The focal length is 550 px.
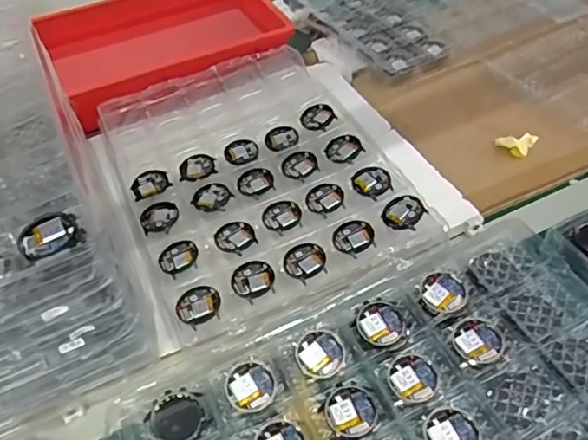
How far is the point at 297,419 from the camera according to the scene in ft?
1.561

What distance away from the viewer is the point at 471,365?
48.9 centimetres

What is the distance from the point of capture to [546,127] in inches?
29.23

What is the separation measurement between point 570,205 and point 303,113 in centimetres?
35.5

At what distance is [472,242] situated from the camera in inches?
22.55

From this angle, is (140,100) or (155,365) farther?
(140,100)

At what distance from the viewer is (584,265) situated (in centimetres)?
54.8

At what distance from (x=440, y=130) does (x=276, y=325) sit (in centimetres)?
41.2

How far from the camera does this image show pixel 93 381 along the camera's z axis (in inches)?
19.82

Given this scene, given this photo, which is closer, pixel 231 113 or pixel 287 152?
pixel 287 152

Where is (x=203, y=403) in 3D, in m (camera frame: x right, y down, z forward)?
(-0.079, 0.160, 0.478)

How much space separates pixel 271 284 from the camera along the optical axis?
21.69 inches

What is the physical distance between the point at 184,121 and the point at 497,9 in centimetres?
58.9

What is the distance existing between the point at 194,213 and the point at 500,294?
34.4 cm

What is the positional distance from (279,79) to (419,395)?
19.84 inches

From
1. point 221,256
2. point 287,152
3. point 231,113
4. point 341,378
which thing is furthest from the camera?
point 231,113

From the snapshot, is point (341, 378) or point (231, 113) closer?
point (341, 378)

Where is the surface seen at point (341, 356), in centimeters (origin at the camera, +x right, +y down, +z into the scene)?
(4.4, 12.6, 50.4)

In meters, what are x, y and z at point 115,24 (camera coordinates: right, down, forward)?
(-0.375, -0.411, 1.150)

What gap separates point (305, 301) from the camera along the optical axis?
53.4 cm

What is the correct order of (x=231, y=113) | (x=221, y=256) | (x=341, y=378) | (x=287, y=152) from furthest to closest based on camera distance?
(x=231, y=113)
(x=287, y=152)
(x=221, y=256)
(x=341, y=378)

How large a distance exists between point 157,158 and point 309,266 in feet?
0.963

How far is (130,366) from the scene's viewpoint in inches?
20.19
